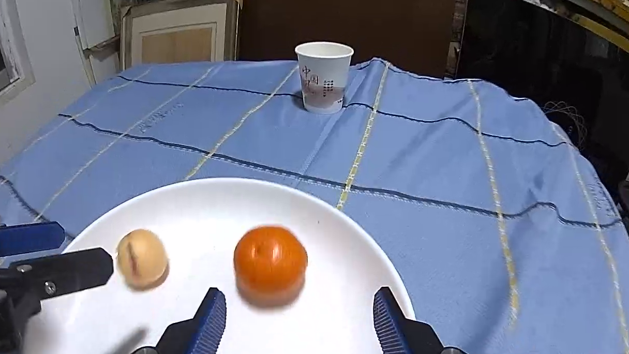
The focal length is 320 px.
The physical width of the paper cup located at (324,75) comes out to 2.4 in.
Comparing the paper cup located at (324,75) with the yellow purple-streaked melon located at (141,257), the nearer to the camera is the yellow purple-streaked melon.
